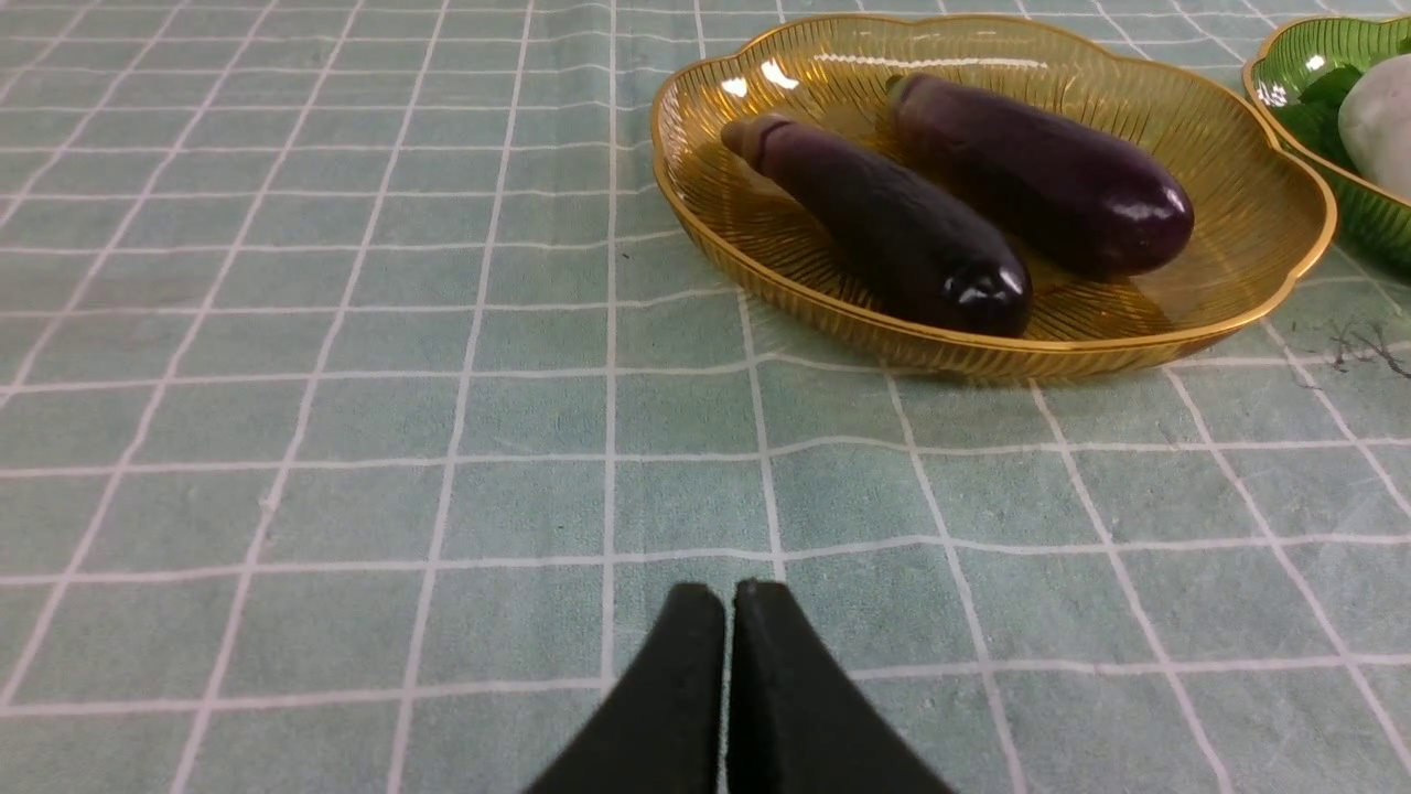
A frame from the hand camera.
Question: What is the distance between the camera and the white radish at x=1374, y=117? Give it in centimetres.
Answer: 39.8 centimetres

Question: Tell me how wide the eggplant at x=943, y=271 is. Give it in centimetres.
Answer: 4.0 centimetres

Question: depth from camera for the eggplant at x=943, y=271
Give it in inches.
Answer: 12.5 inches

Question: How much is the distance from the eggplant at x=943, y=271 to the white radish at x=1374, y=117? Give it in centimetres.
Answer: 22.0 centimetres

